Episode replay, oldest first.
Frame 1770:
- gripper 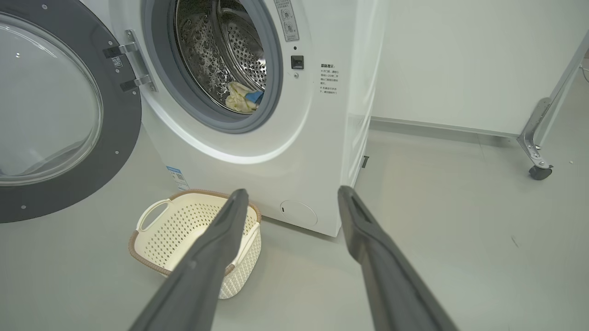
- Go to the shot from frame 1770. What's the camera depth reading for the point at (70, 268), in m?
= 0.630
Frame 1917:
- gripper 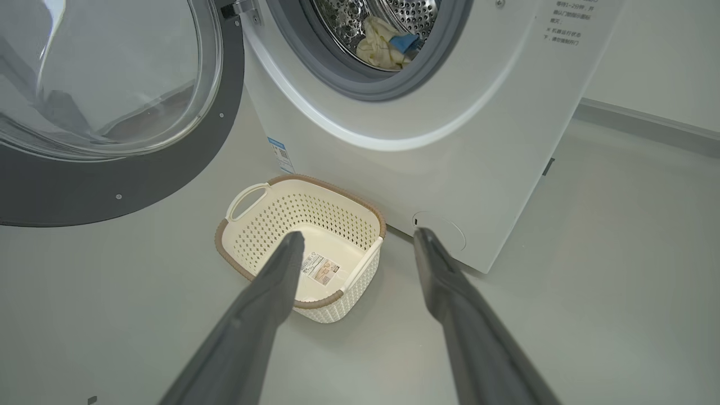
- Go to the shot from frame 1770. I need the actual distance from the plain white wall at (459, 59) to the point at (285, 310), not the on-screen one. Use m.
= 0.973
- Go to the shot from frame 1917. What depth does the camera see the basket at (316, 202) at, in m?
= 0.612
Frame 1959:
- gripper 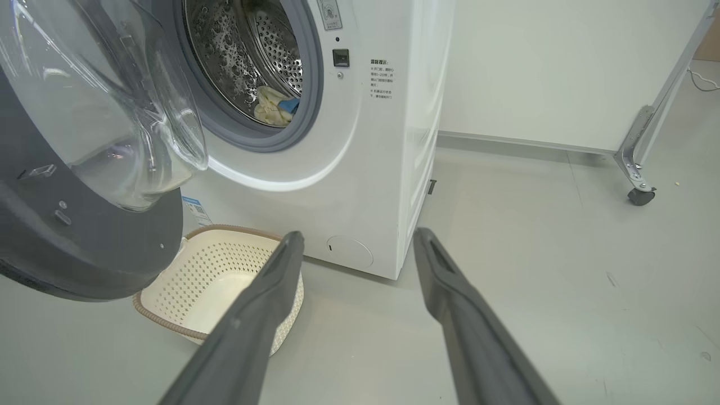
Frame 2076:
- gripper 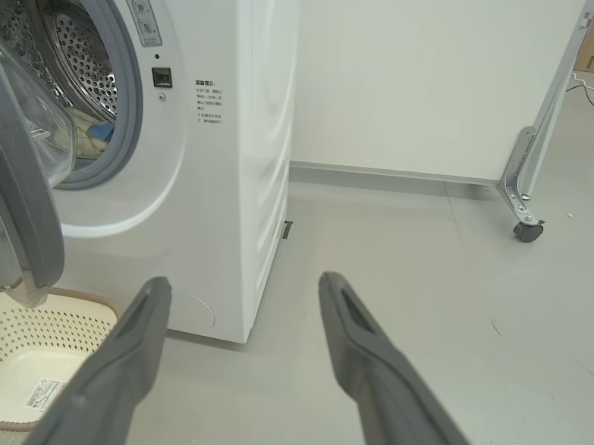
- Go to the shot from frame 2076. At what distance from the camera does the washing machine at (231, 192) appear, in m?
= 0.470
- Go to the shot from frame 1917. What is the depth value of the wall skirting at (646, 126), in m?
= 0.740
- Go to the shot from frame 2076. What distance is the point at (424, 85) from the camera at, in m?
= 1.001
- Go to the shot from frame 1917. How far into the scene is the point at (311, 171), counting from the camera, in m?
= 0.667
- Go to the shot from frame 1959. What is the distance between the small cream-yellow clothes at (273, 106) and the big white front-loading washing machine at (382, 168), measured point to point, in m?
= 0.283
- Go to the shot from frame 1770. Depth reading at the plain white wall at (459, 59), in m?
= 0.794
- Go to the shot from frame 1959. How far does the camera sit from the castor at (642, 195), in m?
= 0.770
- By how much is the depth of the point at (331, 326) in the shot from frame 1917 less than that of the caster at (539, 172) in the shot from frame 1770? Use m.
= 0.243
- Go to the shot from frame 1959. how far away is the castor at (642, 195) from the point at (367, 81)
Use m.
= 0.914
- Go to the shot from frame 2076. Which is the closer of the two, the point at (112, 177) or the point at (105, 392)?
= point at (105, 392)
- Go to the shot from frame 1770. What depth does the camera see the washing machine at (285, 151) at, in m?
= 0.491
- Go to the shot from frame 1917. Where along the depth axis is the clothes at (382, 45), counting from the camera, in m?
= 0.453
